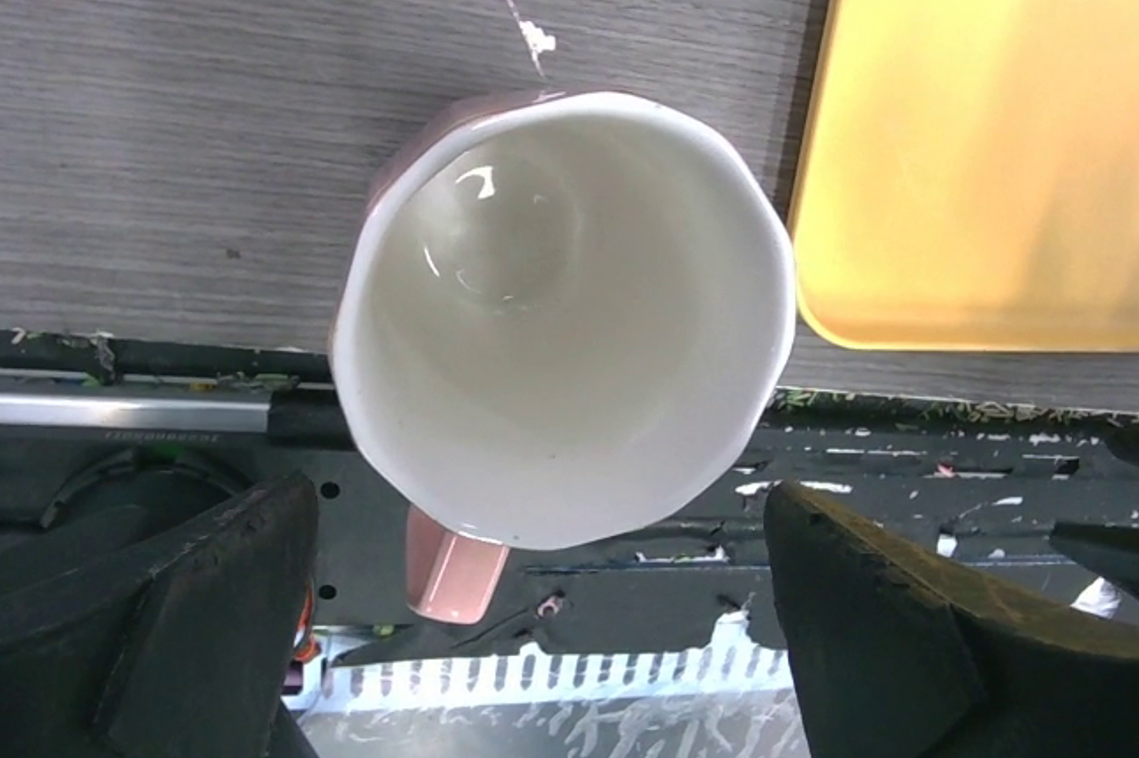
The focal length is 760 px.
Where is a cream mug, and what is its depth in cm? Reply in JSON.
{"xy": [561, 339], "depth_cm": 22.3}
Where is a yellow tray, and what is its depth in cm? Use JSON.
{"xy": [1044, 200], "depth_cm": 26.6}
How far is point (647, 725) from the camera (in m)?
0.327
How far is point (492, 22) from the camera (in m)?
0.210
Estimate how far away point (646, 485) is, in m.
0.152
